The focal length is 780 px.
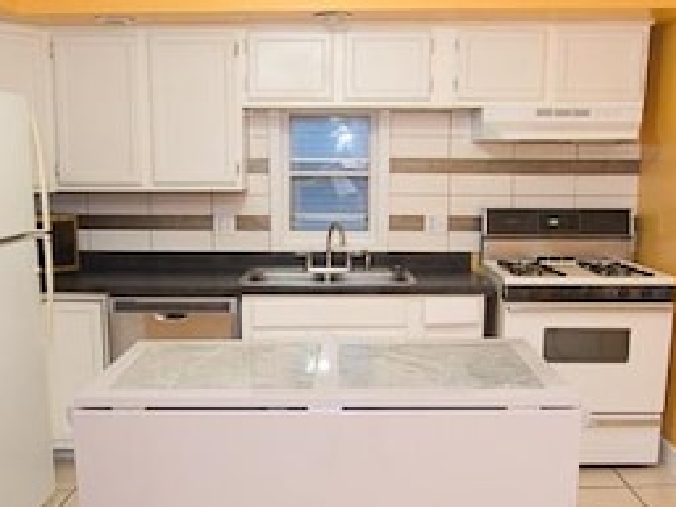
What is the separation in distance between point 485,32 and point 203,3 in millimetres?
1285

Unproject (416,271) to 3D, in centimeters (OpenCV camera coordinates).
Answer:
(41, 11, 410)

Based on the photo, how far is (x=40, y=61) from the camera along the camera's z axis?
12.3 ft

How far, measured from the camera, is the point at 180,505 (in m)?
1.80

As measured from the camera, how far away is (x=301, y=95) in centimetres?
380

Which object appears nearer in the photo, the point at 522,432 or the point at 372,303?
the point at 522,432

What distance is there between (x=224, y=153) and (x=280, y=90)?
0.40 metres

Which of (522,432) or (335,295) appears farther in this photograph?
(335,295)

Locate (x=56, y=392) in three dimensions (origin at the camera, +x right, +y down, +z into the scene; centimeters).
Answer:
(-135, 67, 365)

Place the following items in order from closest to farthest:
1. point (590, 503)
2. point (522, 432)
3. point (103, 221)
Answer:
point (522, 432) → point (590, 503) → point (103, 221)

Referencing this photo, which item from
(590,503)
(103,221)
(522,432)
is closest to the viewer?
(522,432)

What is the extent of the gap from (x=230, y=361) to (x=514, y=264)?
2217mm

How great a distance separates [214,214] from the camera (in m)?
4.14

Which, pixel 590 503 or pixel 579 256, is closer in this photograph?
pixel 590 503

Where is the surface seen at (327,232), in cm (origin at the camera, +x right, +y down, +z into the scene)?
(-6, -10, 418)

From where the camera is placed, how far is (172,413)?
1800 mm

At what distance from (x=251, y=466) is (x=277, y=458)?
7 centimetres

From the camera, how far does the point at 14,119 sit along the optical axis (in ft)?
9.43

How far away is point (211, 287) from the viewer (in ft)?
11.8

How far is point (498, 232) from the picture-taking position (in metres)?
4.10

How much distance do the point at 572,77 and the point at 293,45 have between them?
4.31 ft

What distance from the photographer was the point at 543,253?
416 cm

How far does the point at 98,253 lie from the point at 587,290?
2479 millimetres
